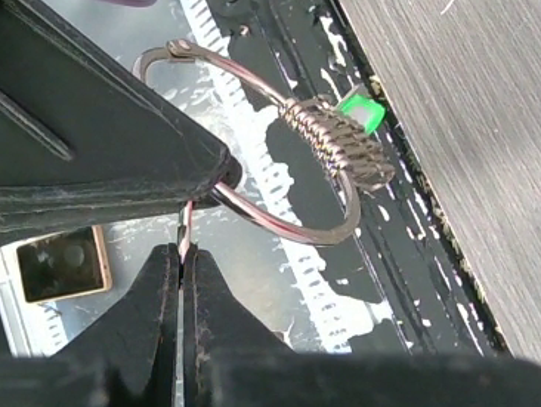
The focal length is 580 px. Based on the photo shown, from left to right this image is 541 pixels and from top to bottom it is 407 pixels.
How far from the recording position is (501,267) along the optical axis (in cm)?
43.3

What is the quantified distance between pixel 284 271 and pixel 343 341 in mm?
76

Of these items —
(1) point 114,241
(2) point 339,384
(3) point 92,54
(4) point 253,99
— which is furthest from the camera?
(1) point 114,241

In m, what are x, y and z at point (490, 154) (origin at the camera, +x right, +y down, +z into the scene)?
(0.153, -0.035, 0.431)

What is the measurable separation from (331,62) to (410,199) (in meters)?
0.128

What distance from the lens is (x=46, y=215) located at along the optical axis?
14.3cm

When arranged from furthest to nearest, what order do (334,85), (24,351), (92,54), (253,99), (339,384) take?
(24,351) → (253,99) → (334,85) → (92,54) → (339,384)

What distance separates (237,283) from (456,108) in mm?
246

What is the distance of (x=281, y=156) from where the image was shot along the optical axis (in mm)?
515

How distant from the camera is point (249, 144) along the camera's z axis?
53.3cm

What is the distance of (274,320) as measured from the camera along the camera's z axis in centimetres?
53.4

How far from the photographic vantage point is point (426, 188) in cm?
46.3

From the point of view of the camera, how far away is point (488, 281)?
43.8 centimetres

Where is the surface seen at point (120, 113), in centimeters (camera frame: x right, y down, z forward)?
(-3.6, -2.2, 13.6)

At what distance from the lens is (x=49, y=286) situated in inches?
26.80

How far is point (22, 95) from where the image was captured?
136mm

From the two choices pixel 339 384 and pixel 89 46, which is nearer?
pixel 339 384

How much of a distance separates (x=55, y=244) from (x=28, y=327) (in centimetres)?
13.9

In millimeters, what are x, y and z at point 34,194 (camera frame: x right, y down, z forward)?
(-54, -2, 128)

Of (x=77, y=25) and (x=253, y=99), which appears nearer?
(x=253, y=99)

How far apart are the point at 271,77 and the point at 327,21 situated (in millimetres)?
68

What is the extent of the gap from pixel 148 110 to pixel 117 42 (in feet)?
1.701
